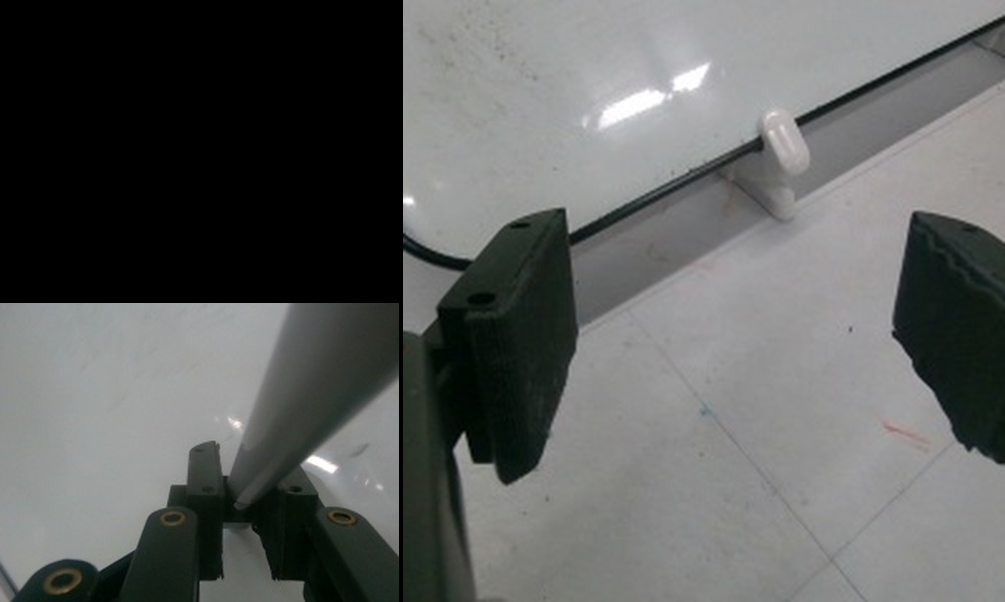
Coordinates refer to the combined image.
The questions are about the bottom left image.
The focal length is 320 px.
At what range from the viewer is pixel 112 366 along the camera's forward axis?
0.18 metres

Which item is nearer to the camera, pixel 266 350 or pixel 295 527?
pixel 295 527

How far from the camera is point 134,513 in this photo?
0.15 metres

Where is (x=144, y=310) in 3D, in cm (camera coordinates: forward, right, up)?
(18.2, -3.1, 8.1)

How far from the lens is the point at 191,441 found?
141 millimetres

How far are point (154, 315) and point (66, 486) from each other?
0.347 ft

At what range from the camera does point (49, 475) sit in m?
0.18

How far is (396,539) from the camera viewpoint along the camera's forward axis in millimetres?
135

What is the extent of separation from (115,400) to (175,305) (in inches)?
2.38

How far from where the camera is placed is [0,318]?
0.27 m

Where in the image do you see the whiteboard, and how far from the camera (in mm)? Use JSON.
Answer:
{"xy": [81, 422], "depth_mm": 183}

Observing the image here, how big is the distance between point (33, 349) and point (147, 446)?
0.466 feet

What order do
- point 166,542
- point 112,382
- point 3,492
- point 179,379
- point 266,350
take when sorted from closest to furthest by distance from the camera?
1. point 166,542
2. point 266,350
3. point 179,379
4. point 112,382
5. point 3,492

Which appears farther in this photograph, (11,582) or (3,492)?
(3,492)

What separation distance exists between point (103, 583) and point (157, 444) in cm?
9.3

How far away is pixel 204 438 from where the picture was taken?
132mm

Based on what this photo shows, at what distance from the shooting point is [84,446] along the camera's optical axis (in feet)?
0.58

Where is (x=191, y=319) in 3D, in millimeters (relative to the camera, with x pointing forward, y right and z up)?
(162, -4, 68)

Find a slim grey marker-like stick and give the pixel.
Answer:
[341, 364]
